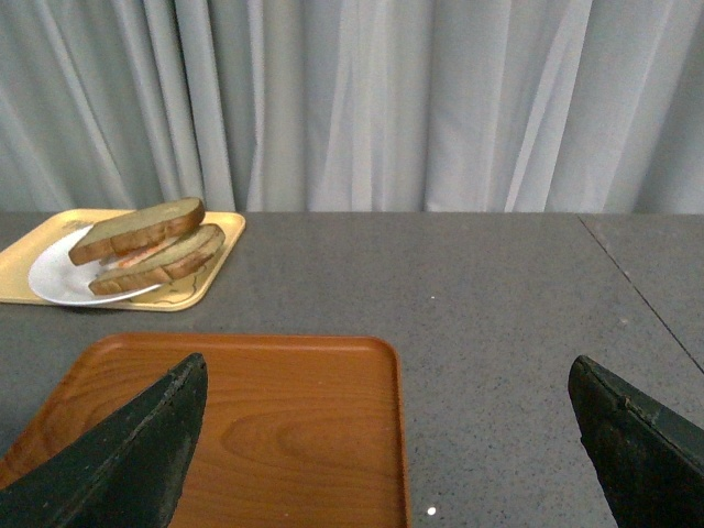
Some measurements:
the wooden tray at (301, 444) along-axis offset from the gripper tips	15.6 cm
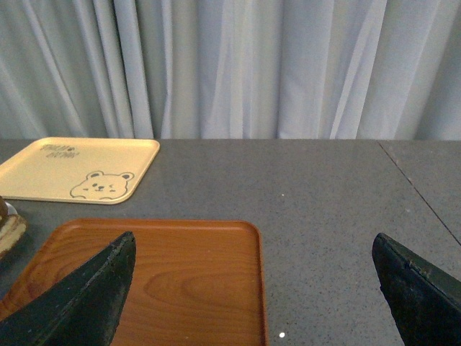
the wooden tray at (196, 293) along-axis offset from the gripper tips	15.2 cm
